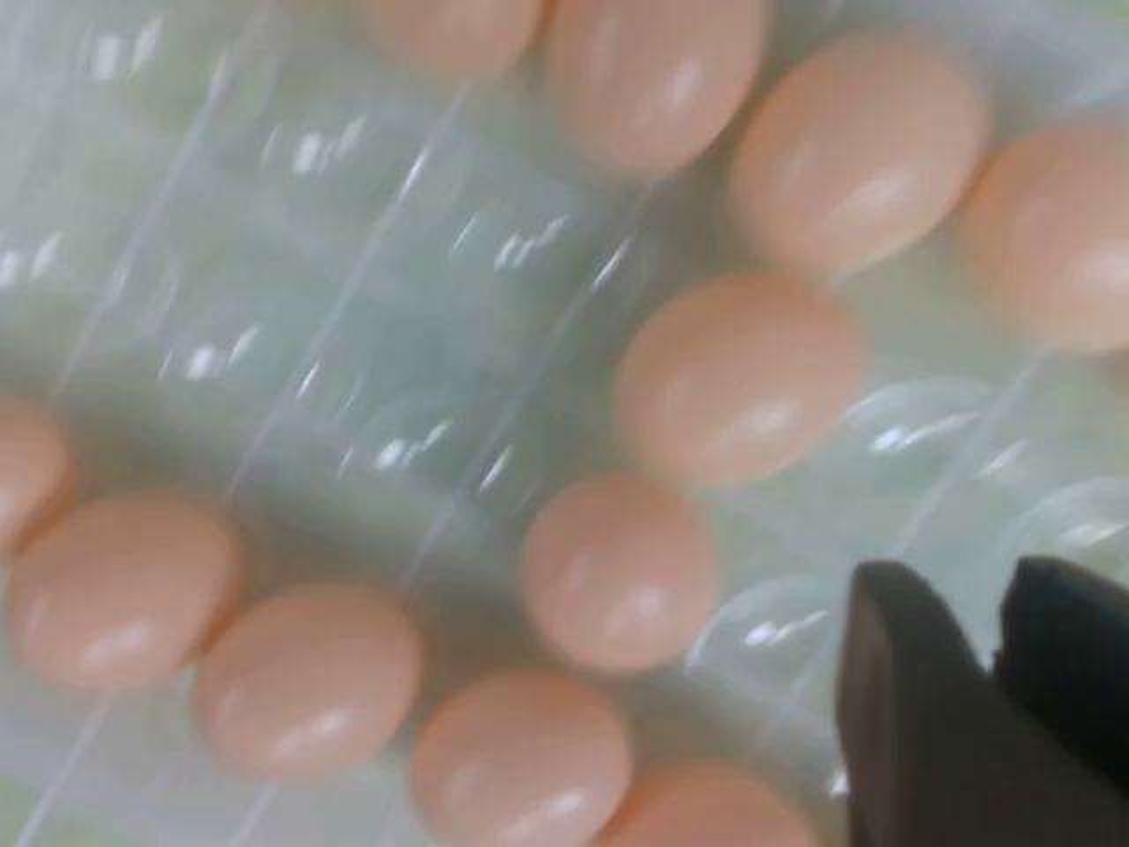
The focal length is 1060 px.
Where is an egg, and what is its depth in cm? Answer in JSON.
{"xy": [859, 150], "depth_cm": 20.5}
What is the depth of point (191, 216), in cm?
25.8
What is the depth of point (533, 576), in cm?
23.3
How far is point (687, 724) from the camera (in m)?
0.27
